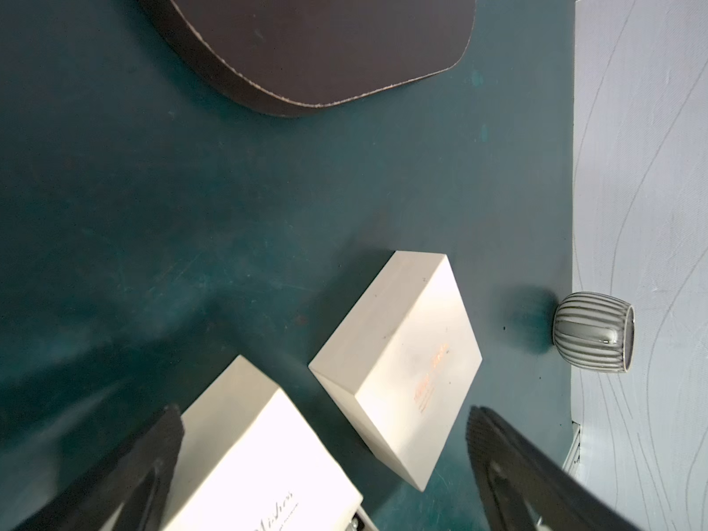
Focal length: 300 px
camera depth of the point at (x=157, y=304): 10.4 cm
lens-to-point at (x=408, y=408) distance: 15.8 cm
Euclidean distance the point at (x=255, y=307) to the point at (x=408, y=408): 9.2 cm
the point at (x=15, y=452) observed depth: 8.1 cm
